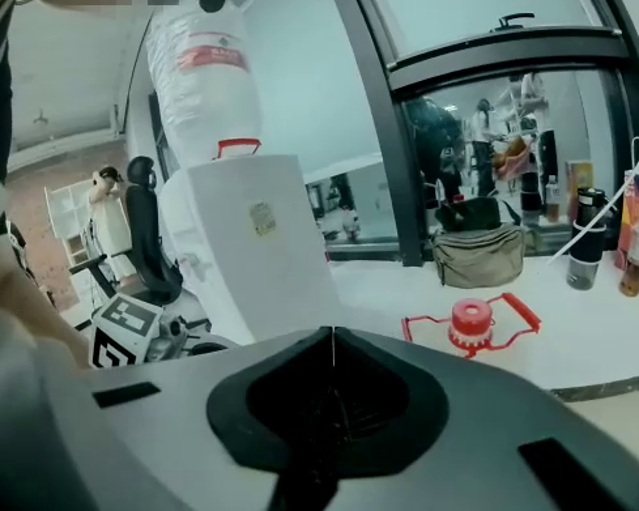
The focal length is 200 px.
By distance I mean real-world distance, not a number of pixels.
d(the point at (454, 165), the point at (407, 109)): 11.2 inches
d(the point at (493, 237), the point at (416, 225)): 10.2 inches
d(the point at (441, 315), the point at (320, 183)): 30.5 inches
